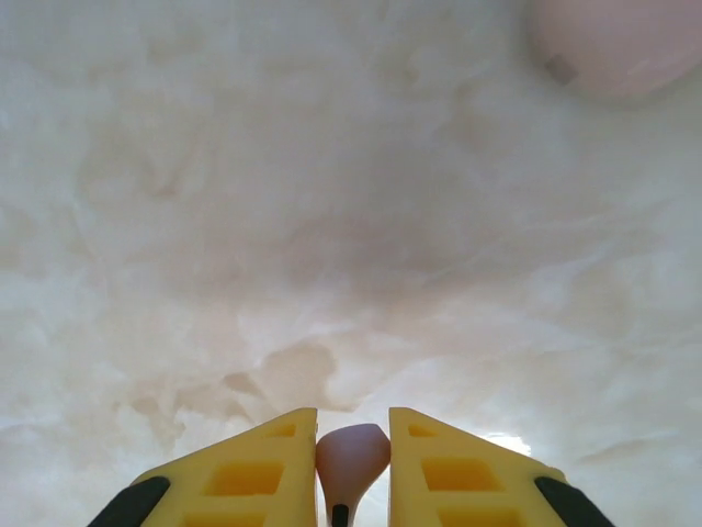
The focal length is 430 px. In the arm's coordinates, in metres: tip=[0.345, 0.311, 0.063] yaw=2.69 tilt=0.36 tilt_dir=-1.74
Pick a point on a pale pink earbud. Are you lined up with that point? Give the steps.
Pale pink earbud: pixel (351, 455)
Going straight down, the gripper lands at: (354, 431)
Gap right in the image: about 0.000 m
Gap up in the image: about -0.003 m
Image right, in the arm's axes = (cos(yaw), sin(yaw)) = (cos(2.69), sin(2.69)) = (-0.900, 0.436)
Image up, in the arm's axes = (-sin(yaw), cos(yaw)) = (-0.436, -0.900)
Move = gap right * image right + gap up * image up = 0.000 * (-0.900, 0.436) + (-0.003) * (-0.436, -0.900) = (0.001, 0.003) m
Goal = tip + move = (0.345, 0.311) + (0.001, 0.003) = (0.346, 0.314) m
Length of the move = sqrt(0.001^2 + 0.003^2) = 0.003 m
Lined up (within 0.02 m)? 0.003 < 0.02, so yes
